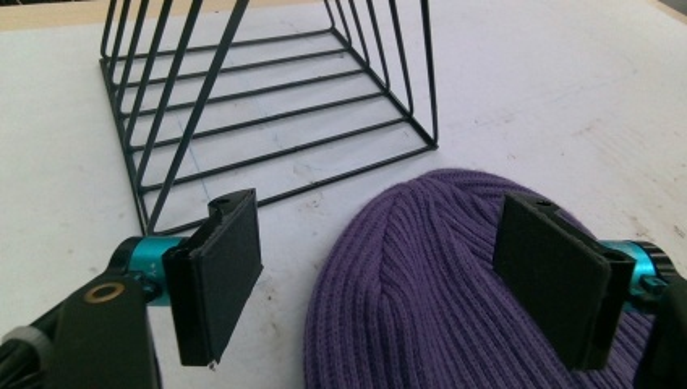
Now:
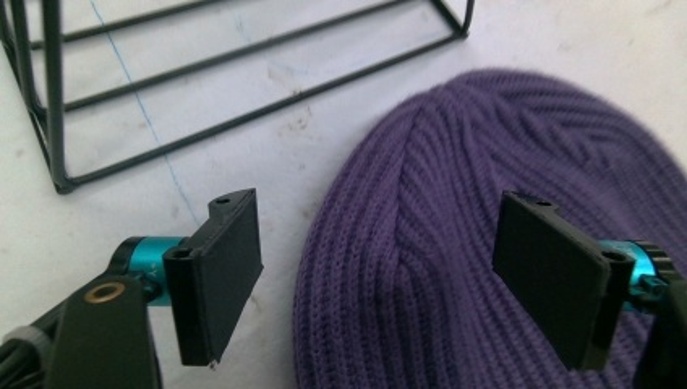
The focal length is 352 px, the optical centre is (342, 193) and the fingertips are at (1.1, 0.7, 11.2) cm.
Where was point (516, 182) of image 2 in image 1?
[469, 245]
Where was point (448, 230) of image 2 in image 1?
[418, 275]
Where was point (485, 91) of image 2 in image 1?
[444, 182]
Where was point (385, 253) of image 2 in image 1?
[371, 284]
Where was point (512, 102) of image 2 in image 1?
[465, 190]
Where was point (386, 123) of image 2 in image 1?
[374, 202]
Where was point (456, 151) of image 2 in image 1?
[424, 222]
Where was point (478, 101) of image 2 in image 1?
[440, 188]
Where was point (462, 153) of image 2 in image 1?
[429, 223]
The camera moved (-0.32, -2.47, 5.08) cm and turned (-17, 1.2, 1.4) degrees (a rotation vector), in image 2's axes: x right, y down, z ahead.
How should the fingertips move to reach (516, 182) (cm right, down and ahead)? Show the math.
Match in image 1: (469, 245)
Lens distortion: small
With the camera's turn undone = (469, 245) rotated by (17, -1.2, -1.4) degrees = (461, 137)
Disparity in x = 461 − 516 = -55 px
Pixels from centre = 461 − 342 = 119 px
Depth = (focal length × move right − pixels from centre × move ahead) / disparity = (352 × (-0.32) − 119 × 5.08) / (-55) = (-112.64 − 604.52) / (-55) = -717.16 / (-55) = 13.0 cm
Right of the camera = (x − centre x) × depth / focal length = (516 − 342) × 13.0 / 352 = 6.4 cm
Down from the camera = (y − centre y) × depth / focal length = (182 − 193) × 13.0 / 352 = -0.4 cm
Offset = (right, down, depth) − fingertips = (6.4, -0.4, 13.0) − (1.1, 0.7, 11.2) = (5.3, -1.1, 1.8) cm
Is that point where the fingertips would close? no
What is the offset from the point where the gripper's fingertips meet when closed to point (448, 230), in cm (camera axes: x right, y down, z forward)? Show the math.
Match in image 1: (418, 275)
Lens distortion: small
With the camera's turn undone = (418, 275) rotated by (17, -1.2, -1.4) degrees = (409, 167)
Disparity in y = 167 − 230 = -63 px
Pixels from centre = 167 − 193 = -26 px
Depth = (focal length × move down − pixels from centre × move ahead) / disparity = (352 × (-2.47) − (-26) × 5.08) / (-63) = (-869.44 − (-132.08)) / (-63) = -737.36 / (-63) = 11.7 cm
Right of the camera = (x − centre x) × depth / focal length = (448 − 342) × 11.7 / 352 = 3.5 cm
Down from the camera = (y − centre y) × depth / focal length = (230 − 193) × 11.7 / 352 = 1.2 cm
Offset = (right, down, depth) − fingertips = (3.5, 1.2, 11.7) − (1.1, 0.7, 11.2) = (2.4, 0.5, 0.5) cm
Is that point where the fingertips would close? maybe
